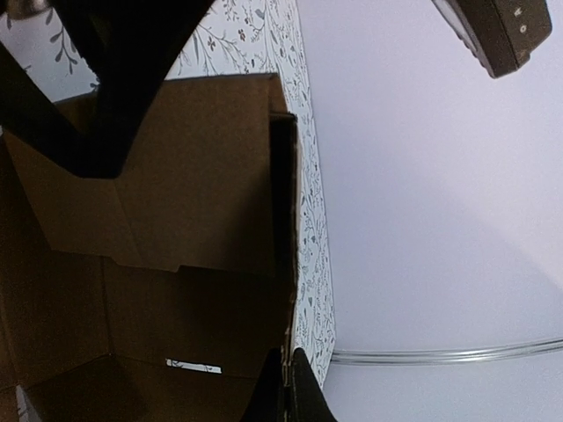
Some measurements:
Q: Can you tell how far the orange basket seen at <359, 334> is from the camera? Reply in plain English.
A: I don't see an orange basket.
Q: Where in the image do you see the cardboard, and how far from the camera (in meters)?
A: <177, 176>, 0.074 m
